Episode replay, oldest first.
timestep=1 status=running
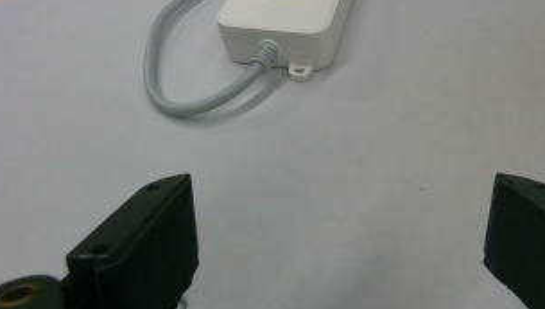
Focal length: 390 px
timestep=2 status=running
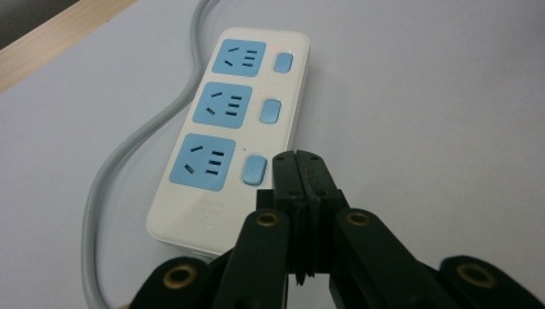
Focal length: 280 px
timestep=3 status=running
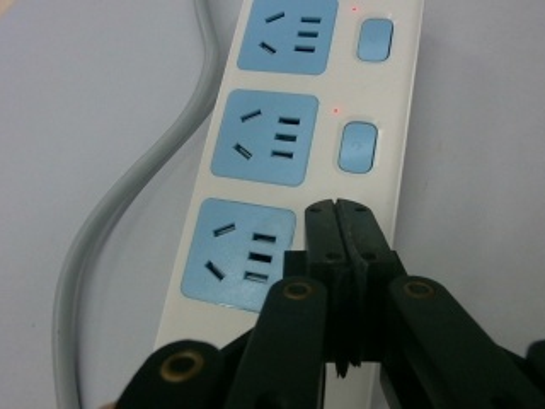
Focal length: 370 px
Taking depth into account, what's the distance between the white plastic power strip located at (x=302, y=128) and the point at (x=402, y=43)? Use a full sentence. The segment joining the white plastic power strip located at (x=302, y=128) and the point at (x=402, y=43) has a length of 4.8 centimeters.
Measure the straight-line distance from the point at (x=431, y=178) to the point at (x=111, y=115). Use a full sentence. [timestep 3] The point at (x=431, y=178) and the point at (x=111, y=115) are 15.4 centimeters apart.
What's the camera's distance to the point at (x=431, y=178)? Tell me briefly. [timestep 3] The camera depth at the point at (x=431, y=178) is 14.4 centimeters.
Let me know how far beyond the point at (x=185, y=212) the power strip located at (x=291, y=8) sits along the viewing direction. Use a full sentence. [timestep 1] The additional distance from the camera to the power strip located at (x=291, y=8), beyond the point at (x=185, y=212), is 14.1 centimeters.
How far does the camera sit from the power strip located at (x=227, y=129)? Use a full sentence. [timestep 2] From where the picture was taken, the power strip located at (x=227, y=129) is about 17.9 centimeters away.
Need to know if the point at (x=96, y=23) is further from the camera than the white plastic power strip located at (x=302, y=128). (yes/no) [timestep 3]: yes
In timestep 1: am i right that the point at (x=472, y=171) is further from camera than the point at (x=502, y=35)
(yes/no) no
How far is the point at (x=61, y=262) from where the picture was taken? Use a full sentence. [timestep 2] The distance from the camera to the point at (x=61, y=262) is 18.1 centimeters.
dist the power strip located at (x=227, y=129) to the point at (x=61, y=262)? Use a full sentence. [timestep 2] The vector from the power strip located at (x=227, y=129) to the point at (x=61, y=262) has a length of 14.0 centimeters.
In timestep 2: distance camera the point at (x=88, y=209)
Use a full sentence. The camera is separated from the point at (x=88, y=209) by 18.8 centimeters.
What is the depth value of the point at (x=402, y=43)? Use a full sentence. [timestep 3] The range from the camera to the point at (x=402, y=43) is 12.9 centimeters.
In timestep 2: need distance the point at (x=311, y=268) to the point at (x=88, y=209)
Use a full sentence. The point at (x=311, y=268) and the point at (x=88, y=209) are 17.4 centimeters apart.
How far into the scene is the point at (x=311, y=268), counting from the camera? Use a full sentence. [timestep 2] Measured from the camera, the point at (x=311, y=268) is 8.0 centimeters away.
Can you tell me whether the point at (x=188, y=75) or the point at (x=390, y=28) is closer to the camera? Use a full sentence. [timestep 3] Between the point at (x=188, y=75) and the point at (x=390, y=28), the one more in the foreground is the point at (x=390, y=28).
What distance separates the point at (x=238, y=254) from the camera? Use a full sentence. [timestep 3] The estimated depth of the point at (x=238, y=254) from the camera is 12.3 centimeters.
